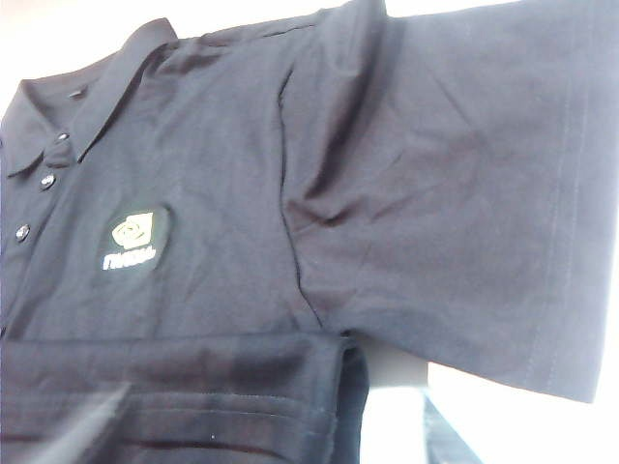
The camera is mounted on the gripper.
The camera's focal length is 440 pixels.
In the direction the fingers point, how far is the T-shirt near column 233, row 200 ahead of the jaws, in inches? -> approx. 5.7 in
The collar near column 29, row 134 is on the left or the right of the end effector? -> left
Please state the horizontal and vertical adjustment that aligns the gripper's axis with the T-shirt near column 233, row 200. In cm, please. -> left by 3.8 cm and down by 2.7 cm
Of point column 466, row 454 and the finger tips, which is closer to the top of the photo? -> the finger tips
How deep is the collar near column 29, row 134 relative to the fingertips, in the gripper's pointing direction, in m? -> approx. 0.289 m
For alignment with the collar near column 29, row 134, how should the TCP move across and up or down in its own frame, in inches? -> left by 9.3 in and down by 1.7 in
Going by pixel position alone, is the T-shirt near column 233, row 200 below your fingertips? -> no
